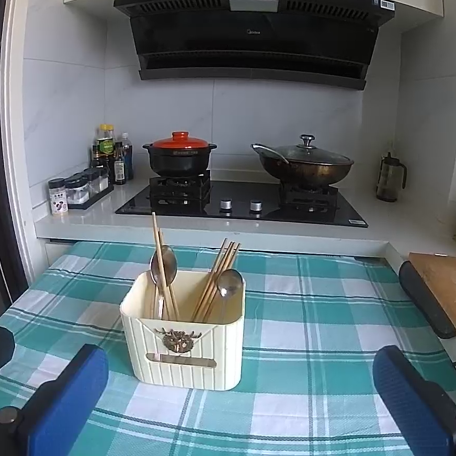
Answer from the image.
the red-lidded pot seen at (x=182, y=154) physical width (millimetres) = 213
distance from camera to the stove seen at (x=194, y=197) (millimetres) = 1026
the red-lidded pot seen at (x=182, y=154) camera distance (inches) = 38.5
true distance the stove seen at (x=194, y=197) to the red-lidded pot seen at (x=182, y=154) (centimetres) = 14.5
